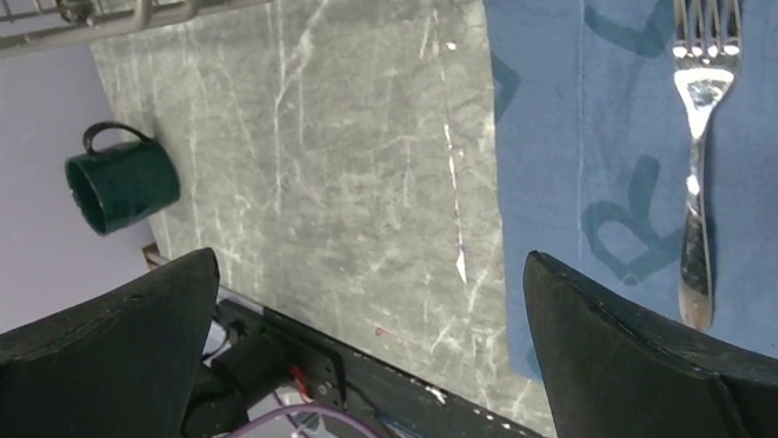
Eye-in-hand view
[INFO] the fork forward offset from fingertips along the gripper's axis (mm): 98
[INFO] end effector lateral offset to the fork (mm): 129 to the right
